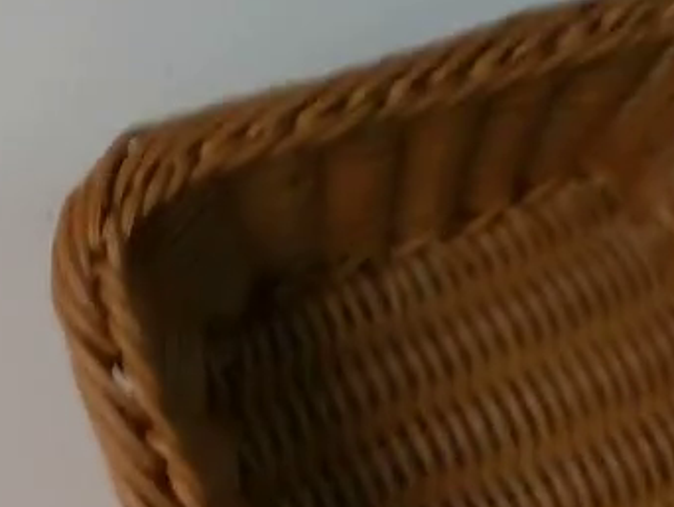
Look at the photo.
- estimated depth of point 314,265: 31.5 cm
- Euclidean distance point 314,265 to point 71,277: 8.2 cm
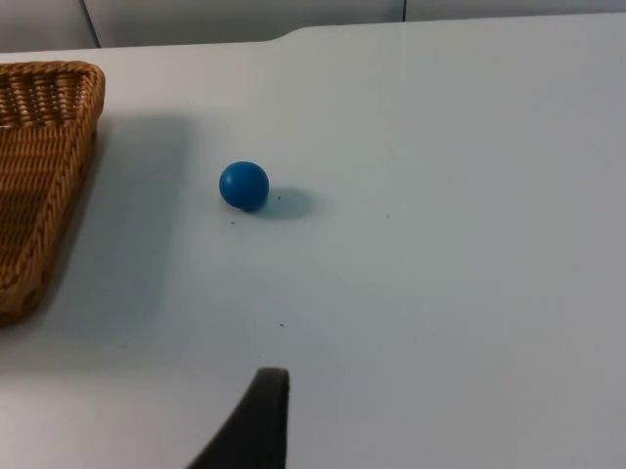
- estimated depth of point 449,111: 61.6 cm
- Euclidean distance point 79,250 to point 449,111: 38.2 cm
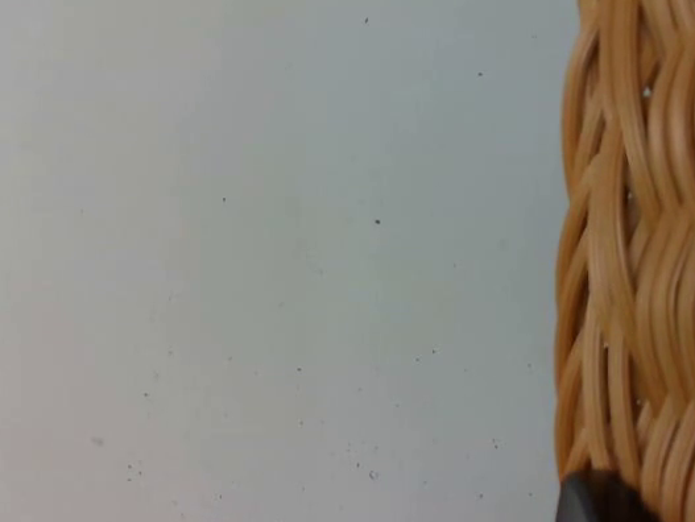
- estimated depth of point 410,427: 26.5 cm
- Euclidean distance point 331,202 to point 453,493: 10.6 cm
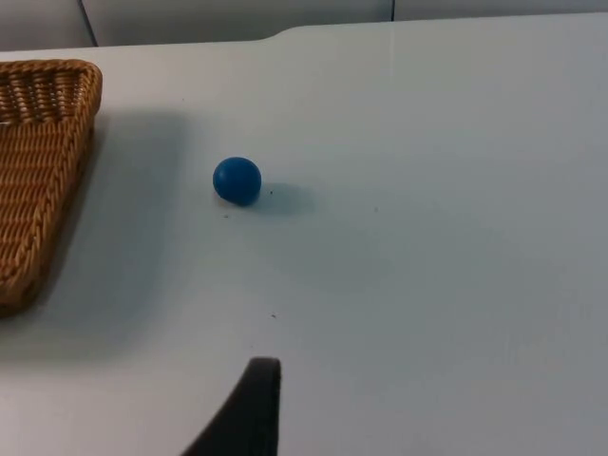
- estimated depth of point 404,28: 73.3 cm
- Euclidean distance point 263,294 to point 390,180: 17.3 cm
